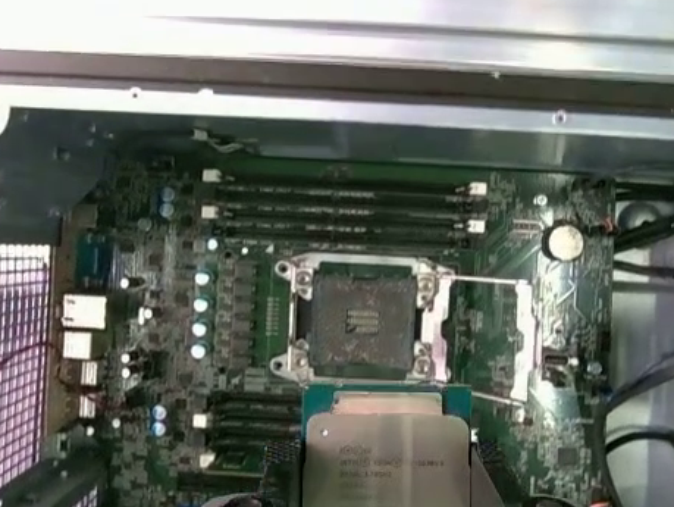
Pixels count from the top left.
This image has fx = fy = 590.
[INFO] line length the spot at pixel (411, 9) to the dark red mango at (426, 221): no dark red mango visible
[INFO] the spot at pixel (429, 332) depth estimate: 32.7 cm
[INFO] the spot at pixel (604, 435) camera depth: 33.0 cm
[INFO] viewer distance to the cpu at (381, 484): 15.2 cm
